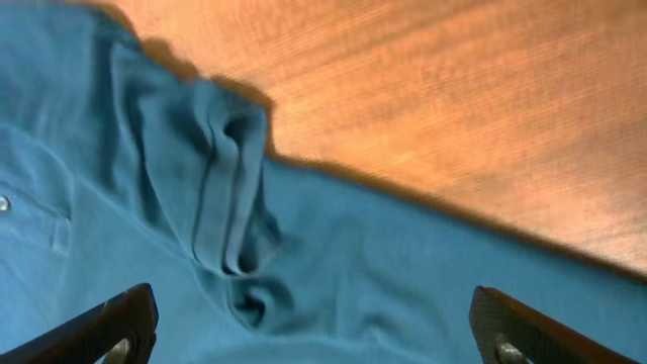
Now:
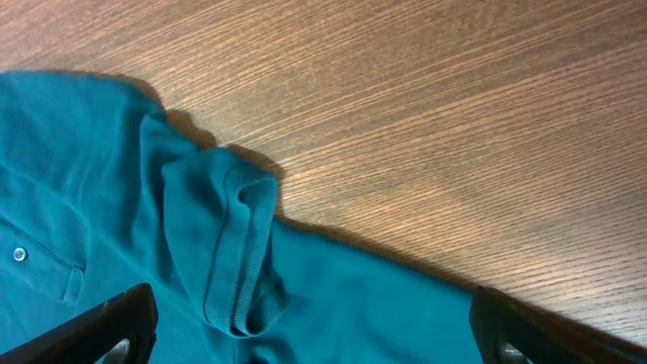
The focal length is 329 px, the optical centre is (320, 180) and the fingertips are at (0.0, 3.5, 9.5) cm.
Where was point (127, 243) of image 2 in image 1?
[109, 185]
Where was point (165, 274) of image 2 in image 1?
[151, 217]
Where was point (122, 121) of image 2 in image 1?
[91, 51]
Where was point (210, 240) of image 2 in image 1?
[196, 178]
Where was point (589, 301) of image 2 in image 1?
[601, 233]
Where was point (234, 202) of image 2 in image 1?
[219, 137]
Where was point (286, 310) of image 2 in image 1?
[280, 250]
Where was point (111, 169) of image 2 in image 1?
[84, 105]
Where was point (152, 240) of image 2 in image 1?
[134, 180]
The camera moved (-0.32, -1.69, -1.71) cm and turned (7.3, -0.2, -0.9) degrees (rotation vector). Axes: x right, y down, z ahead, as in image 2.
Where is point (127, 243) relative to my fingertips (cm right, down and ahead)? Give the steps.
Match in image 1: (109, 185)
Lens distortion: small
Without the rotation = (109, 185) rotated by (-7.3, 0.2, 0.9) degrees = (108, 224)
Parallax in x = 108 − 127 = -19 px
Pixels from centre = 108 − 320 = -212 px
Depth = (focal length × move right − pixels from centre × move ahead) ÷ parallax = (329 × (-0.32) − (-212) × (-1.71)) ÷ (-19) = (-105.28 − 362.52) ÷ (-19) = -467.8 ÷ (-19) = 24.6 cm
Right of the camera ≈ -14.6 cm
Down from the camera ≈ 4.7 cm
From the fingertips = (right, down, depth) − fingertips = (-14.6, 4.7, 24.6) − (0.0, 3.5, 9.5) = (-14.6, 1.2, 15.1) cm
Between the fingers? no
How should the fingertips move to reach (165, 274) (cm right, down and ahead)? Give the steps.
Match in image 1: (151, 217)
Lens distortion: small
Without the rotation = (151, 217) rotated by (-7.3, 0.2, 0.9) degrees = (148, 257)
Parallax in x = 148 − 165 = -17 px
Pixels from centre = 148 − 320 = -172 px
Depth = (focal length × move right − pixels from centre × move ahead) ÷ parallax = (329 × (-0.32) − (-172) × (-1.71)) ÷ (-17) = (-105.28 − 294.12) ÷ (-17) = -399.4 ÷ (-17) = 23.5 cm
Right of the camera = (x − centre x) × depth ÷ focal length = (165 − 320) × 23.5 ÷ 329 = -11.1 cm
Down from the camera = (y − centre y) × depth ÷ focal length = (274 − 180) × 23.5 ÷ 329 = 6.7 cm
From the fingertips = (right, down, depth) − fingertips = (-11.1, 6.7, 23.5) − (0.0, 3.5, 9.5) = (-11.1, 3.2, 14.0) cm
Between the fingers? no
